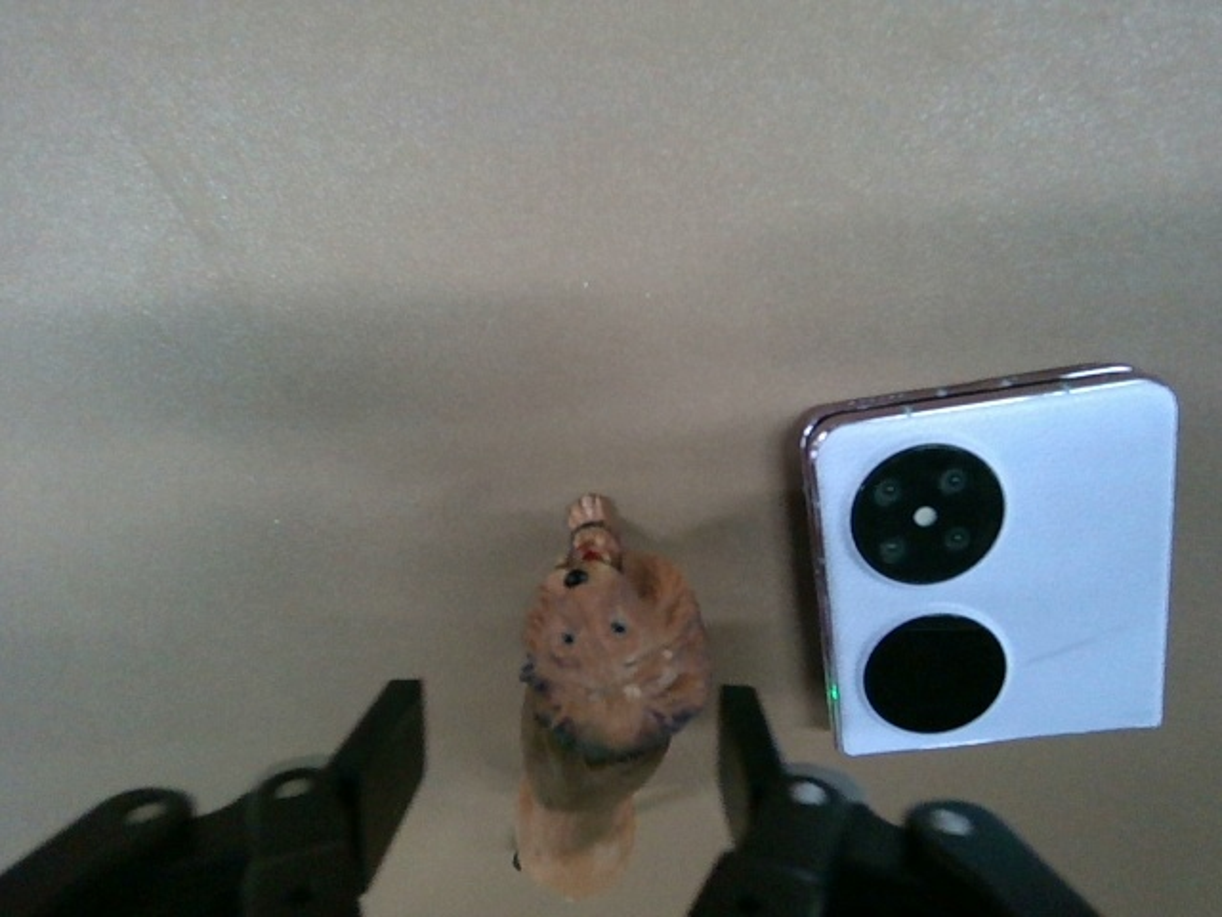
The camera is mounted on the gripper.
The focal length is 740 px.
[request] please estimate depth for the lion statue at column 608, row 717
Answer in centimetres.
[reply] Roughly 10.7 cm
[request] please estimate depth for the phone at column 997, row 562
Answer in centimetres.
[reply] Roughly 15.7 cm
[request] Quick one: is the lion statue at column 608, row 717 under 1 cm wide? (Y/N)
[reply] N
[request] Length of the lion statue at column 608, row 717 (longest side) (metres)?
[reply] Roughly 0.077 m
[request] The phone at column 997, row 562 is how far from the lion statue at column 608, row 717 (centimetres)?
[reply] Roughly 9.7 cm
